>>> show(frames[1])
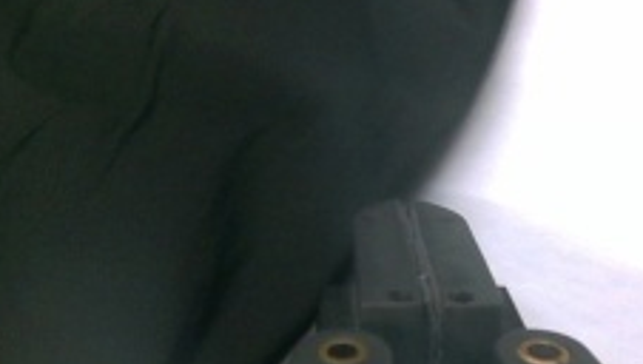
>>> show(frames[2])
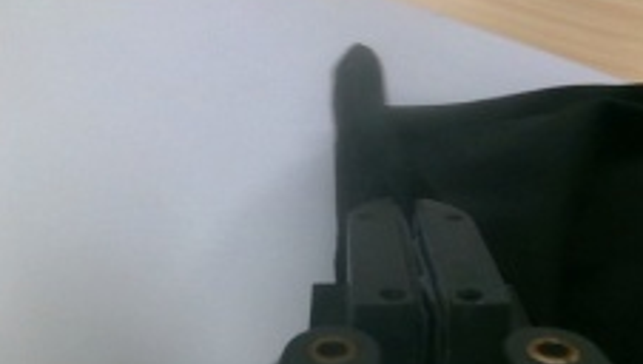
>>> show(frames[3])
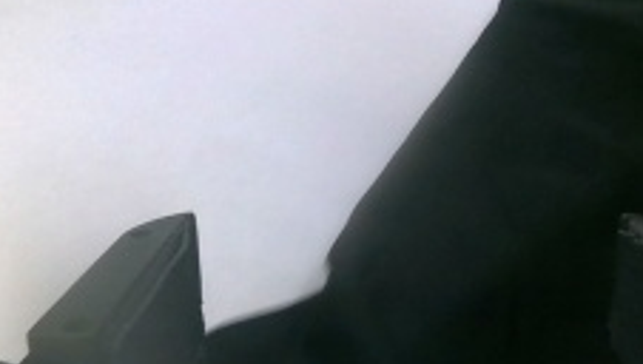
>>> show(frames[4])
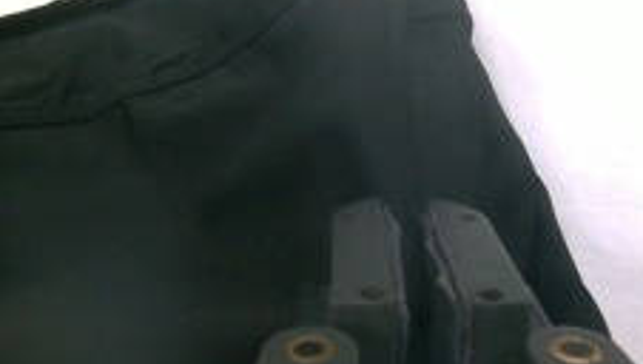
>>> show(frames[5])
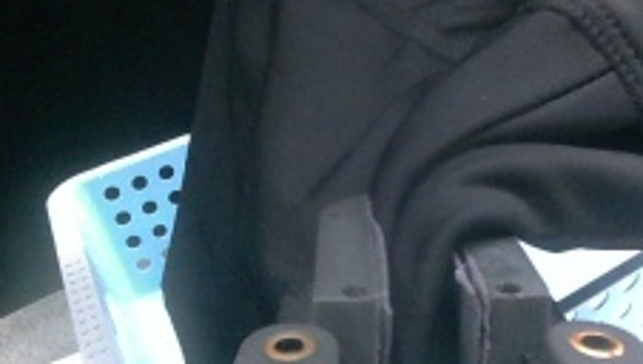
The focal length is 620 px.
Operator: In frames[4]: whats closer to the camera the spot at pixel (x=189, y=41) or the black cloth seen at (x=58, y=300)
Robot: black cloth seen at (x=58, y=300)
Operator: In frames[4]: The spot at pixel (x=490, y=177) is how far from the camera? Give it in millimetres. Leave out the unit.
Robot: 148
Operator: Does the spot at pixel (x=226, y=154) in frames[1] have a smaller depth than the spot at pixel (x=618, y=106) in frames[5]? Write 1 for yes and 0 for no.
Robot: 0
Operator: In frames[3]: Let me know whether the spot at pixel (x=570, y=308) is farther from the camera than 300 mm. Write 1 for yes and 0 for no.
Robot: 0
